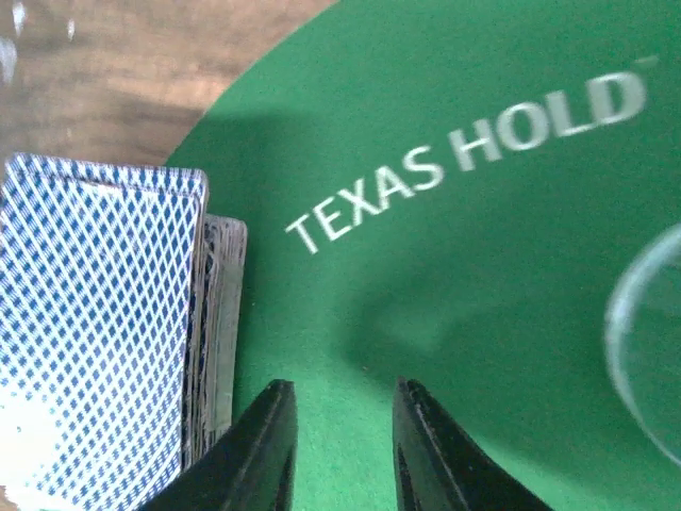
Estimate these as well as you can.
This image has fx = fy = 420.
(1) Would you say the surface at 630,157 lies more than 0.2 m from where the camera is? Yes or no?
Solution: no
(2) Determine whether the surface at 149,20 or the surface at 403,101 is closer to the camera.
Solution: surface at 403,101
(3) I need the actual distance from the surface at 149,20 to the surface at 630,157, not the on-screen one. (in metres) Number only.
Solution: 0.137
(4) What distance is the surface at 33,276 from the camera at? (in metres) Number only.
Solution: 0.101
